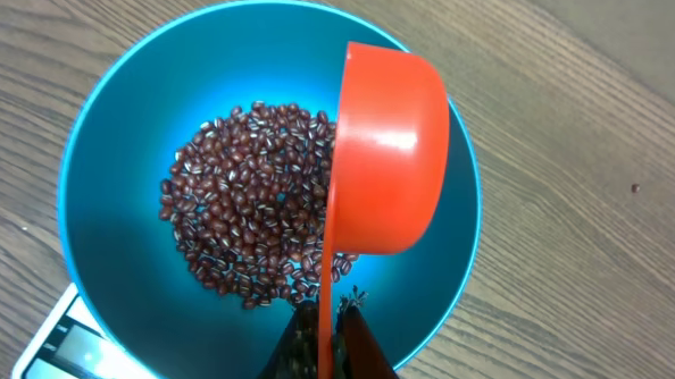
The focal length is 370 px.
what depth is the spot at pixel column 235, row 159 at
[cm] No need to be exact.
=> Around 19 cm.
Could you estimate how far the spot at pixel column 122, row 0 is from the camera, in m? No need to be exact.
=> Looks like 0.25 m.
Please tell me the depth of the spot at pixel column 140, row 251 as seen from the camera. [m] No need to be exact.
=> Maybe 0.17 m.
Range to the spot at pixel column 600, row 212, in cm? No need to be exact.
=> It's about 30 cm away.
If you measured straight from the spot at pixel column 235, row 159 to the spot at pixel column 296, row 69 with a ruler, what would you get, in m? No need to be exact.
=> Estimated: 0.06 m.
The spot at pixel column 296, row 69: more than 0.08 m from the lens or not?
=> yes
